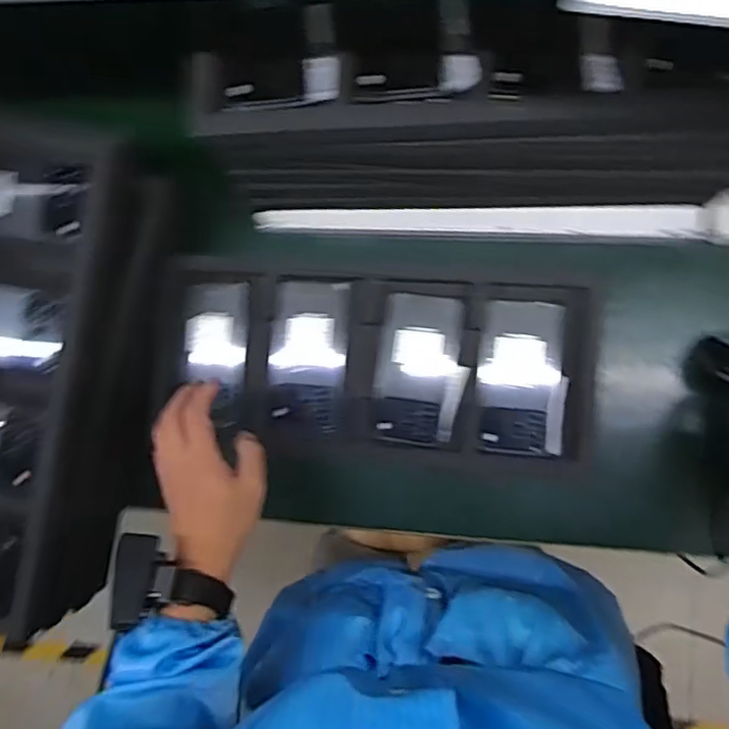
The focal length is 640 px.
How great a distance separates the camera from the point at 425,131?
1.667ft

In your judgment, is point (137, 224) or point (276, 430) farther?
point (276, 430)

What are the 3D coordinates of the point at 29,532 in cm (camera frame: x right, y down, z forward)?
(-30.7, 15.4, 58.6)

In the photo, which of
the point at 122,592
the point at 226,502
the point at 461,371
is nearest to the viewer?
the point at 122,592

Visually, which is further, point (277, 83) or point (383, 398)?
point (383, 398)

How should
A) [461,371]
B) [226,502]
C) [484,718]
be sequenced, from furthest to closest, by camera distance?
1. [461,371]
2. [226,502]
3. [484,718]

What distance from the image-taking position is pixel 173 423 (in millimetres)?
537

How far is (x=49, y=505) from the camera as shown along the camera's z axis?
1.949 ft

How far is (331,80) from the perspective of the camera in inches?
20.16

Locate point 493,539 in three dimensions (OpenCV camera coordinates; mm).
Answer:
(155, 210, 769)

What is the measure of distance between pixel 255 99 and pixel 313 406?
311 mm

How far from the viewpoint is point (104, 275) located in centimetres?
60.5

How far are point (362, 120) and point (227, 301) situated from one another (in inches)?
10.42

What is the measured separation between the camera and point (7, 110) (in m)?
0.601

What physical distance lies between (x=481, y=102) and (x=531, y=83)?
0.040m

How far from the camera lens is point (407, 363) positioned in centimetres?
66.8

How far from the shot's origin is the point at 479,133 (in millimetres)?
510

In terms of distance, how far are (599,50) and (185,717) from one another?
0.574m

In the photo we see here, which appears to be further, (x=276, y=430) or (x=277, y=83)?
(x=276, y=430)

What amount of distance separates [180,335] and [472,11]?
0.422 meters

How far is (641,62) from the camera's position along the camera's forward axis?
49.0cm

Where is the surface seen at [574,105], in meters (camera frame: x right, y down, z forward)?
(0.166, -0.204, 0.506)

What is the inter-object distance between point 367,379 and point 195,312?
20.0 cm
